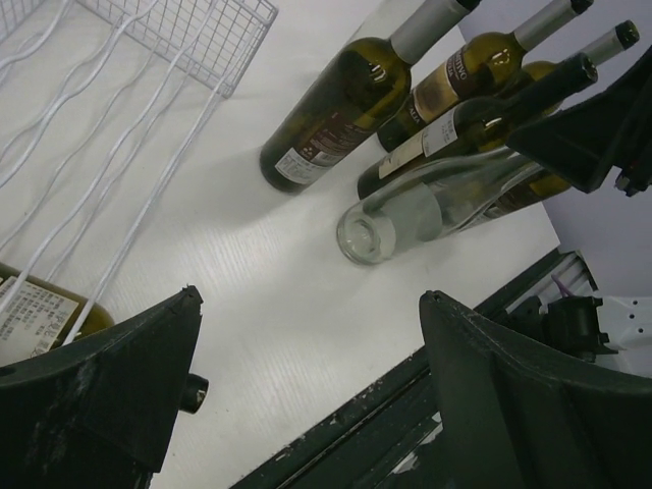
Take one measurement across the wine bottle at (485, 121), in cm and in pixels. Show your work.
Actual size ≈ 28.3 cm
Opposite edges: (362, 174), (596, 75)
Size in the image = √((596 - 362)² + (174 - 75)²) = 254 px
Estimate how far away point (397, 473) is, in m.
0.468
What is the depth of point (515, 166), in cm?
34.4
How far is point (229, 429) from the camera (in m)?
0.384
